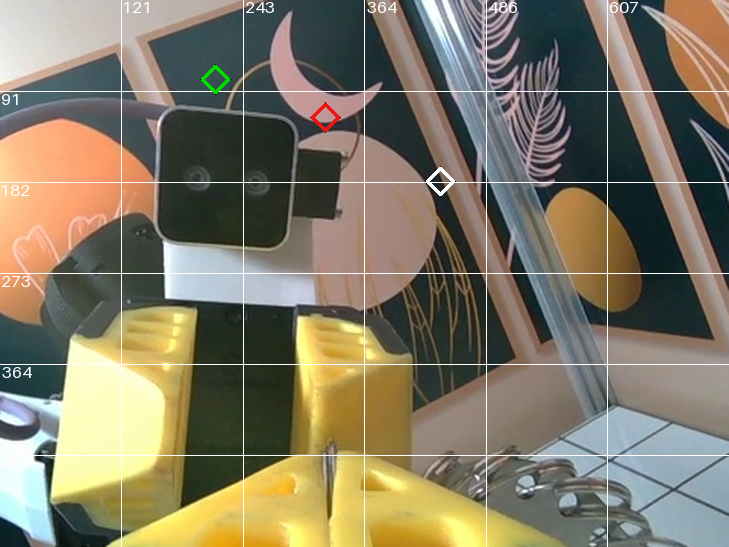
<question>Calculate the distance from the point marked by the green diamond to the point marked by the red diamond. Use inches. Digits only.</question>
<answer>6.1</answer>
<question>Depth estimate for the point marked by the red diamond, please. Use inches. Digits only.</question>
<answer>32.5</answer>
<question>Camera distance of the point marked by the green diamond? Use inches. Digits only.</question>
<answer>30.8</answer>
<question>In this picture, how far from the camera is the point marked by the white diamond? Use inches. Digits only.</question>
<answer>34.5</answer>
